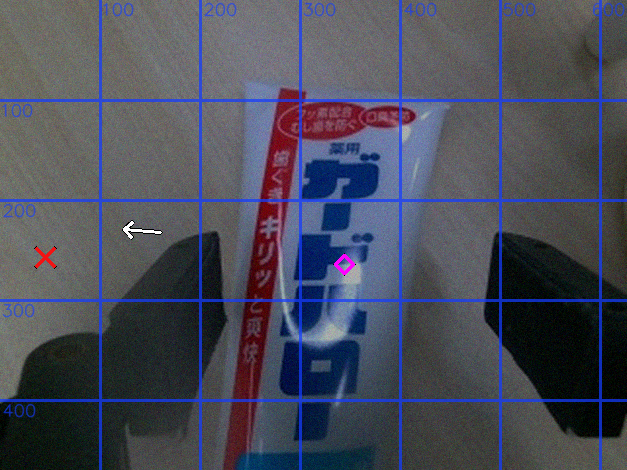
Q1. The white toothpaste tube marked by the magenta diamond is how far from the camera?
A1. 10.7 cm

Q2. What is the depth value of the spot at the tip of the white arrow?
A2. 13.5 cm

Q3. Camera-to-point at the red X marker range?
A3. 13.4 cm

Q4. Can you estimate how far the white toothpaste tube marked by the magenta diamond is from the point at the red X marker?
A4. 9.6 cm

